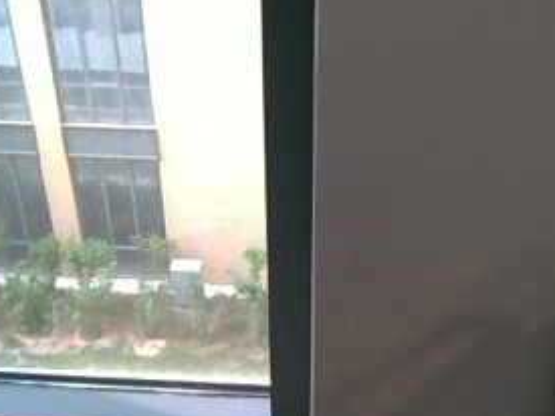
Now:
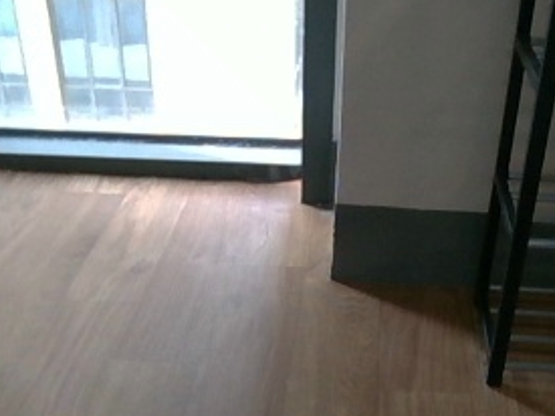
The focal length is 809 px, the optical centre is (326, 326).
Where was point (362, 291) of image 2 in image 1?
hidden
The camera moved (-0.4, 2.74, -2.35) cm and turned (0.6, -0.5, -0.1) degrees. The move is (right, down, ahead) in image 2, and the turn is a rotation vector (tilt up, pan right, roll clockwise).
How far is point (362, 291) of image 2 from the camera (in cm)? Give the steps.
Same point in image 1: hidden, so can't triangulate
Depth: about 111.2 cm
